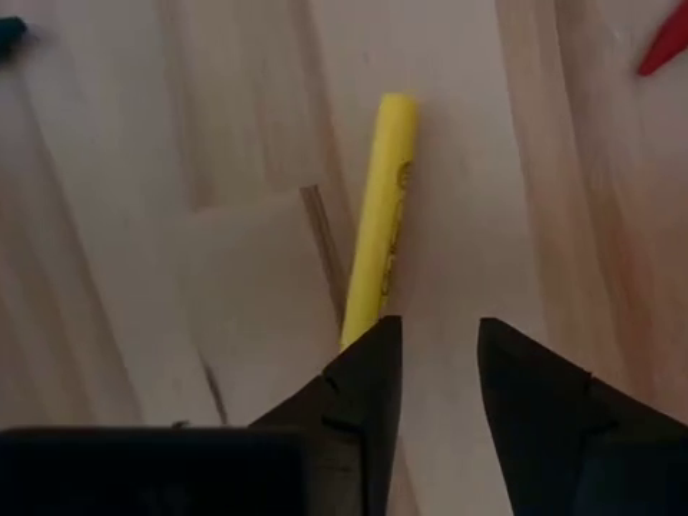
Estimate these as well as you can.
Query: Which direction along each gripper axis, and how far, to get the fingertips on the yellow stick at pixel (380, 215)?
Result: left: 0.016 m; up: 0.028 m; forward: 0.009 m
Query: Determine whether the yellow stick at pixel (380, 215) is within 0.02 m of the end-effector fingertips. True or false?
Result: false
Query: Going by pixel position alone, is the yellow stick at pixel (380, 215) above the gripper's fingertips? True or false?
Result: true
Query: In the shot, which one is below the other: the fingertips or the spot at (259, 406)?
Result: the spot at (259, 406)
